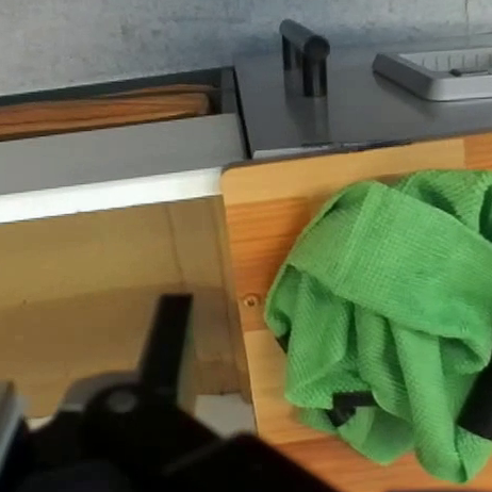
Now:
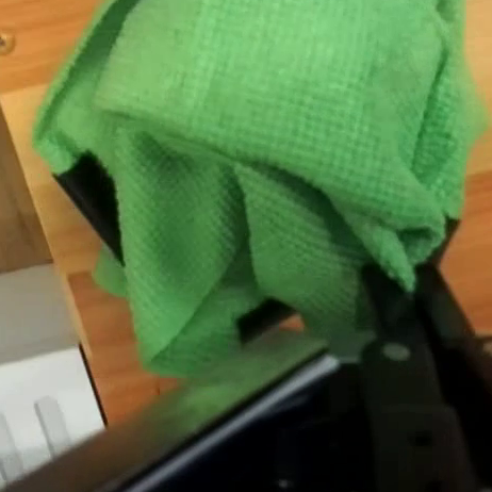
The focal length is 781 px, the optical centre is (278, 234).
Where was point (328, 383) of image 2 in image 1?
on the gripper
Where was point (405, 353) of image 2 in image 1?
on the gripper
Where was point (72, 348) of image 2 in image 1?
hidden
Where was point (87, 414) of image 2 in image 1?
out of view
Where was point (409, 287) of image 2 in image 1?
on the gripper
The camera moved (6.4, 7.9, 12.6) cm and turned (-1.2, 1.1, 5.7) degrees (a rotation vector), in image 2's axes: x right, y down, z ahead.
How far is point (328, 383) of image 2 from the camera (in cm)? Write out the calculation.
Same point in image 1: it moves with the camera, so can't triangulate
Estimated depth ~ 12.4 cm
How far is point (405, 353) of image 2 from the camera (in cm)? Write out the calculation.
Same point in image 1: it moves with the camera, so can't triangulate
Estimated depth ~ 12.7 cm
